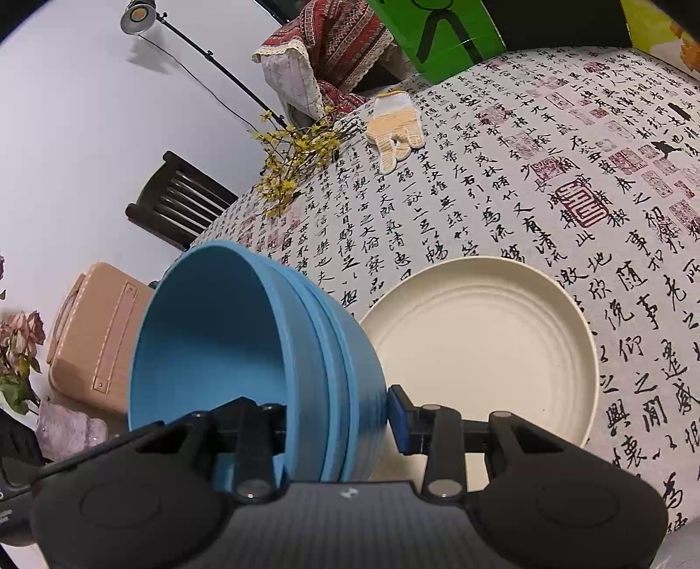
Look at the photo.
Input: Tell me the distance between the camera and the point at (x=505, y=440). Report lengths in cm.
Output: 7.2
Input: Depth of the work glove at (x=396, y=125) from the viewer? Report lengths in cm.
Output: 44.3
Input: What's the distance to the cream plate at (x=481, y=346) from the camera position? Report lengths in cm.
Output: 23.7
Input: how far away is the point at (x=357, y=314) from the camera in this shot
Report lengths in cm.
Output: 33.8
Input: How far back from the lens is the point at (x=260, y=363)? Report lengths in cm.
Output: 18.6
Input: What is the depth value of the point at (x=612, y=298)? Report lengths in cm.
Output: 18.7
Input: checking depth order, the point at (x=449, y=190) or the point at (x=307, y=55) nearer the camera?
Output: point at (x=449, y=190)
